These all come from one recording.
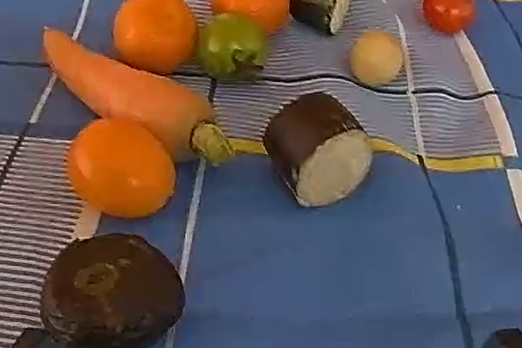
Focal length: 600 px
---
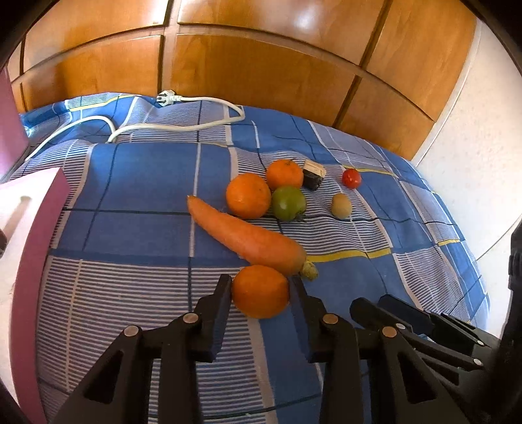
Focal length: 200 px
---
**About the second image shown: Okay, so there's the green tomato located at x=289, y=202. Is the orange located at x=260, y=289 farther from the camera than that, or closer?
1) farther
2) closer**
2

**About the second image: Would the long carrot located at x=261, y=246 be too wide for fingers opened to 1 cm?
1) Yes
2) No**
1

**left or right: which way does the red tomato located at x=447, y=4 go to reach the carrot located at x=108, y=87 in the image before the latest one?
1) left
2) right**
1

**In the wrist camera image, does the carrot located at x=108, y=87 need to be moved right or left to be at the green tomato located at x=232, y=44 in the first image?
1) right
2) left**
1

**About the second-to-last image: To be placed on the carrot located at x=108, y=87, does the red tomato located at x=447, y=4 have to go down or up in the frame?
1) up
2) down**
2

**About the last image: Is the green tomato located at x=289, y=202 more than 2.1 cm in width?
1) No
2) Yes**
2

